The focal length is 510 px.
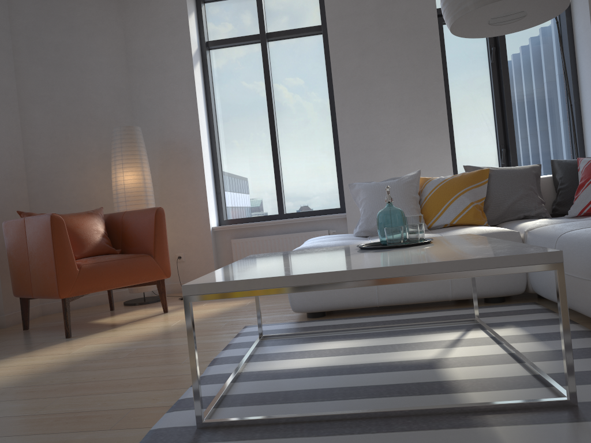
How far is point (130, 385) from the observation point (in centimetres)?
209

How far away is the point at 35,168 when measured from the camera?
14.4 ft

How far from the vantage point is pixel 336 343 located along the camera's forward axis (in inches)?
92.9

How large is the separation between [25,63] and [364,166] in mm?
3093

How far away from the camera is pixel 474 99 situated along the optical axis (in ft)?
16.6

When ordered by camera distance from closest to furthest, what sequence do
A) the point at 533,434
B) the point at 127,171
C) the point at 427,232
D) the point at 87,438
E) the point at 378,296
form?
1. the point at 533,434
2. the point at 87,438
3. the point at 378,296
4. the point at 427,232
5. the point at 127,171

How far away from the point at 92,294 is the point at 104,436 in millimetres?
3295

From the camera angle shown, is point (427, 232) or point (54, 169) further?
point (54, 169)

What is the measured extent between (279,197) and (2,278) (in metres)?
2.52

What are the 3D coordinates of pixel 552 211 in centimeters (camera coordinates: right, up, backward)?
(178, 7, -355)

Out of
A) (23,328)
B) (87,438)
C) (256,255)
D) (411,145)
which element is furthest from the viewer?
(411,145)

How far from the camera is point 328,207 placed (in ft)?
17.2

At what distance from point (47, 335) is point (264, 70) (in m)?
3.18

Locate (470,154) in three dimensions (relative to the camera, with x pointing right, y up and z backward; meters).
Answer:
(1.73, 0.66, -5.09)

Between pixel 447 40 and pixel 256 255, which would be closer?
pixel 256 255

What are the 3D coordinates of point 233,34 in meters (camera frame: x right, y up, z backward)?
(-0.64, 1.94, -5.31)

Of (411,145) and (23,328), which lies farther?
(411,145)

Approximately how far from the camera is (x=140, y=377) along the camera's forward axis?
7.16ft

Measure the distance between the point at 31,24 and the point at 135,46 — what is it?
2.96 feet

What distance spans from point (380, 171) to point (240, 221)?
151 cm

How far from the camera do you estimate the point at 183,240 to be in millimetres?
4928

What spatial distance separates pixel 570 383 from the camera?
1418 millimetres

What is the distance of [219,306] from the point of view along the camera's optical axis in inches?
153
